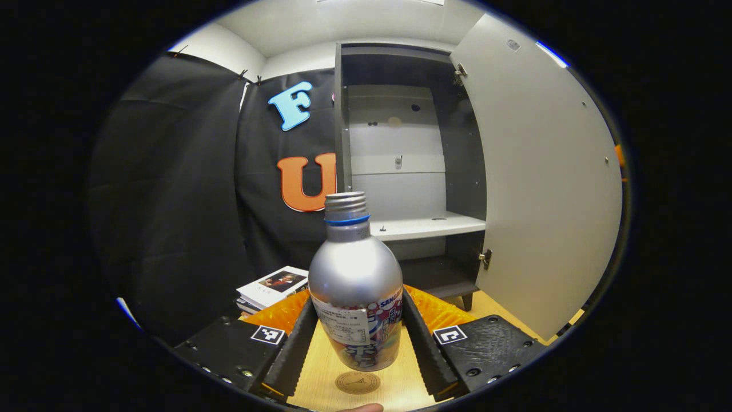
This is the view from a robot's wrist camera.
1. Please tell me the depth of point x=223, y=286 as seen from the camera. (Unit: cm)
I'd say 56.6 centimetres.
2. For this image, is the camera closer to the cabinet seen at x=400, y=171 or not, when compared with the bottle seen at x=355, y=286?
no
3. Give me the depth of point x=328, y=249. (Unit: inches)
It's 4.1 inches away.
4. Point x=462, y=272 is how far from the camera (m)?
0.489 metres.
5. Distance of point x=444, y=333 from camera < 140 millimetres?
yes
